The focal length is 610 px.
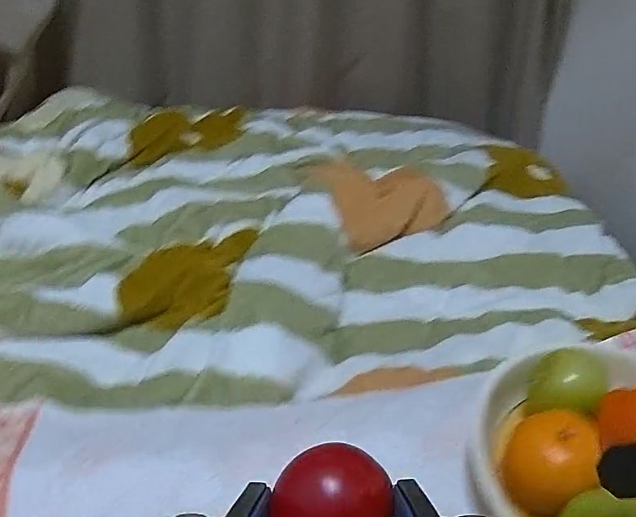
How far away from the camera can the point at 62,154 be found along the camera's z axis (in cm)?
99.4

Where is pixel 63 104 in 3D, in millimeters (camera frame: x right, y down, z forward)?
(-526, -338, 1164)

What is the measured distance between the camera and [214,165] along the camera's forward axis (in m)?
1.037

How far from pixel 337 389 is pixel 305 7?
3.154 feet

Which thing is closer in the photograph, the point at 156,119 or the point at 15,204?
the point at 15,204

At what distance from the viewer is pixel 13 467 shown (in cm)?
30.7

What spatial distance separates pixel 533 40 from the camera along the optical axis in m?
1.297

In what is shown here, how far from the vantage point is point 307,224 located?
81.4cm

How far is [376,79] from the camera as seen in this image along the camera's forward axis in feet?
4.706

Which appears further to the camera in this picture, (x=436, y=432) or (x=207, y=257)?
(x=207, y=257)

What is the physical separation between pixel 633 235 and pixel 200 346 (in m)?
0.897

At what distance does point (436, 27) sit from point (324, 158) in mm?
614

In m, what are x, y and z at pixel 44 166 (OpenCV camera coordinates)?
(-0.467, -0.171, 0.962)

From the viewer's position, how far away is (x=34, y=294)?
0.696 metres

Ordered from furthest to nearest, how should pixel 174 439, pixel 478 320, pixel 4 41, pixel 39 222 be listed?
1. pixel 4 41
2. pixel 39 222
3. pixel 478 320
4. pixel 174 439

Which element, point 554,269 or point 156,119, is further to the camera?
point 156,119

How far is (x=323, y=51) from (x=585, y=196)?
0.675 metres

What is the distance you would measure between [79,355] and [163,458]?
0.373 m

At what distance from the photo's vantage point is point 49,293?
2.309ft

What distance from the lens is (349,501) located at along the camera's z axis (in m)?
0.135

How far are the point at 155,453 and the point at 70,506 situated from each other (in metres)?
0.060

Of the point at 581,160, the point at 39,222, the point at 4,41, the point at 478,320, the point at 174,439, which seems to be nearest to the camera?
the point at 174,439

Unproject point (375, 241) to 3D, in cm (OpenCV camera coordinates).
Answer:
(8.2, -2.5, 87.5)
